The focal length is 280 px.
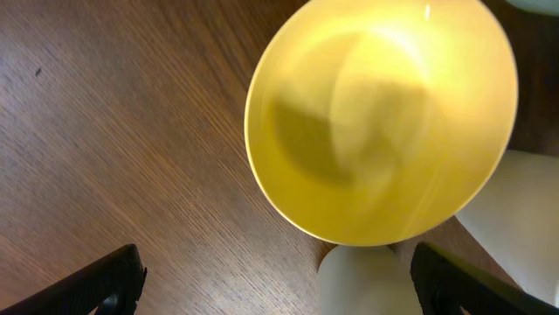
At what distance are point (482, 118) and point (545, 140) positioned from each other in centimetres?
8.3

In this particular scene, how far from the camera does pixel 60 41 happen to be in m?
0.151

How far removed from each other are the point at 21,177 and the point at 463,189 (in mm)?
252

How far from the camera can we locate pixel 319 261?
202mm

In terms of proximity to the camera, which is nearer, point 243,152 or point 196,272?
point 243,152

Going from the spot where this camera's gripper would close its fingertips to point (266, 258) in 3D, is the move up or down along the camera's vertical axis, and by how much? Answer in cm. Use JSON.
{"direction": "down", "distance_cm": 3.7}

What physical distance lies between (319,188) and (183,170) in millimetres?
85

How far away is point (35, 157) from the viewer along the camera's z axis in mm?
169

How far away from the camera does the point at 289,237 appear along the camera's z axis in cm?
19.5

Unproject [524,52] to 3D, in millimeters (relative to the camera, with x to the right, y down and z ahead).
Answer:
(143, -62, 164)

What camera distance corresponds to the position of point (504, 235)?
14.2 centimetres

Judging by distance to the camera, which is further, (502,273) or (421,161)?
(502,273)

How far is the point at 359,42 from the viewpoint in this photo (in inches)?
6.15

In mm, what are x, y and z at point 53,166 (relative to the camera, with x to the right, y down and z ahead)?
(-138, 5, 171)

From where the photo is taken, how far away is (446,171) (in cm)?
15.1

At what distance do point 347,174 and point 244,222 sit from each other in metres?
0.075

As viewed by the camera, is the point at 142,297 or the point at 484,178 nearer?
the point at 484,178

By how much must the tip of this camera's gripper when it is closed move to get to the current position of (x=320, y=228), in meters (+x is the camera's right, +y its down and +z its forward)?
(0.021, 0.002, 0.050)

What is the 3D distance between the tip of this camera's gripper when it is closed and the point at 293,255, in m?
0.110

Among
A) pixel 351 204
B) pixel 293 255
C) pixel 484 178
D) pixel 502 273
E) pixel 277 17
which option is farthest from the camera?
pixel 502 273

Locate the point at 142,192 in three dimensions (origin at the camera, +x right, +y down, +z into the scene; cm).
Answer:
(-8.7, 2.1, 17.9)

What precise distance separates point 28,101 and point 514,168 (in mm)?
275

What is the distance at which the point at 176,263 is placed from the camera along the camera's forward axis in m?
0.197

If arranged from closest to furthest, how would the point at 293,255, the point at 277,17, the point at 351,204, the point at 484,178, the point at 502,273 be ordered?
the point at 484,178
the point at 277,17
the point at 351,204
the point at 293,255
the point at 502,273

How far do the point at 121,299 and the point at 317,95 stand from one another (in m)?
0.132

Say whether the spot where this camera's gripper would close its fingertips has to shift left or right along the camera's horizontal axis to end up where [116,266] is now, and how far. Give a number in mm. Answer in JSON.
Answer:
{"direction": "left", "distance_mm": 46}

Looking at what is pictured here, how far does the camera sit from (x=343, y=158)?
178mm
